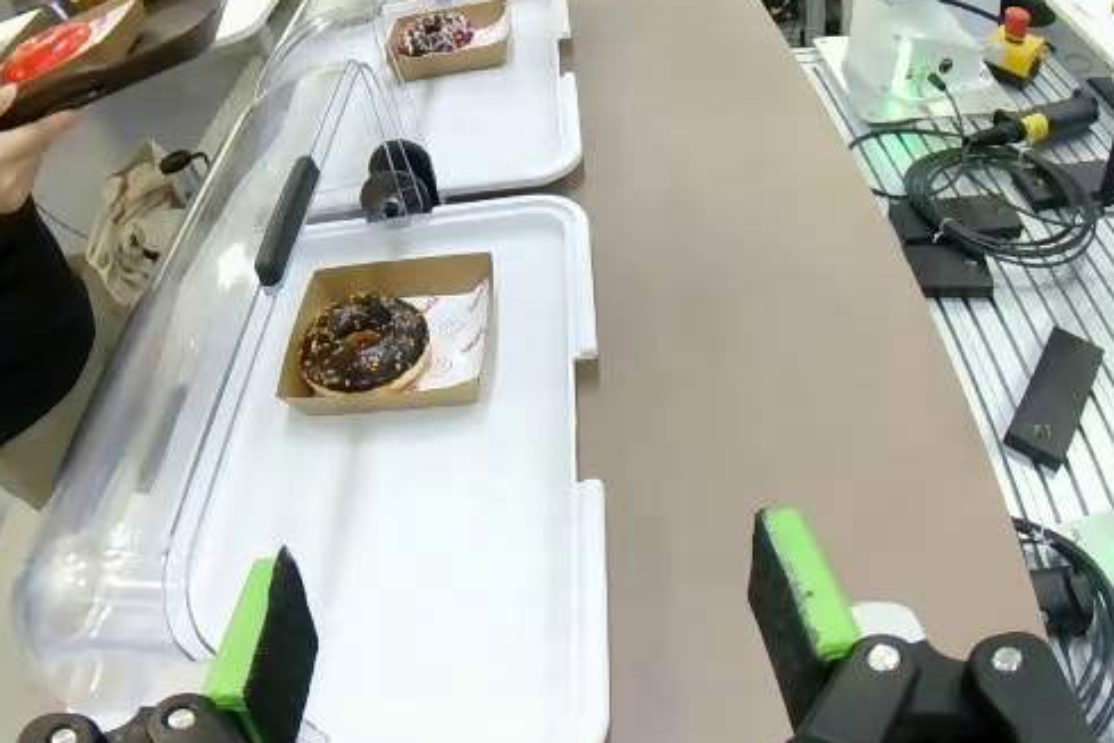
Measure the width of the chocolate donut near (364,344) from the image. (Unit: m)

0.092 m.

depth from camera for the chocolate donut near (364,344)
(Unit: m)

0.571 m.

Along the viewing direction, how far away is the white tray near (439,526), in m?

0.481 m.

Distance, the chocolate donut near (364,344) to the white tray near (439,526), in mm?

148 mm.

